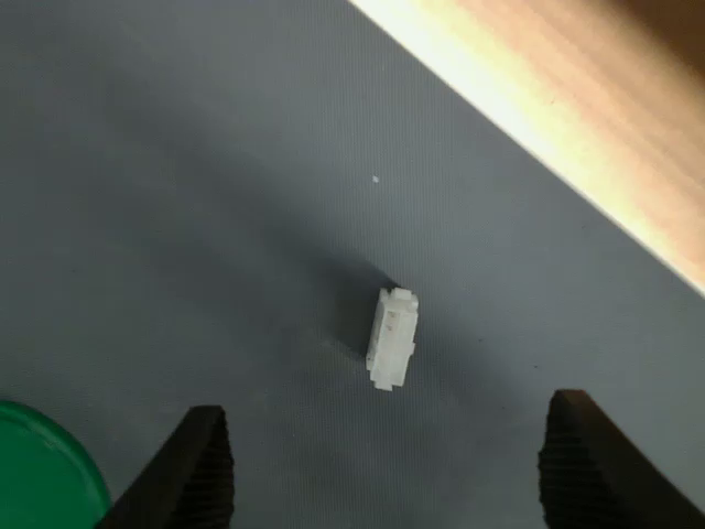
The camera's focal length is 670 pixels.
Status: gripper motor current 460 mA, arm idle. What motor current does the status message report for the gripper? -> The reported gripper motor current is 460 mA.
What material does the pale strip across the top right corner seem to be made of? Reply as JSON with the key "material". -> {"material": "wood"}
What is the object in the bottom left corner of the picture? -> It is a round green plastic-looking object with a rim, such as a lid or dish, only partly in view.
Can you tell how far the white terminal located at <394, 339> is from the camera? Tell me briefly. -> The white terminal located at <394, 339> sits about 20.0 centimeters away.
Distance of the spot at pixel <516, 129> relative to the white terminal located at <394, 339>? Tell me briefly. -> 7.7 centimeters or so.
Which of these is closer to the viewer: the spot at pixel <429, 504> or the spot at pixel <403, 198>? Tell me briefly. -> It looks like the spot at pixel <429, 504> is nearer.
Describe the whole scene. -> A small whitish block-like part with stepped ends lies on a dark grey surface, casting a soft shadow. Two dark ridged gripper fingers reach in from the bottom edge, with part of a round green object at the lower left. A light wooden piece crosses the top right corner.
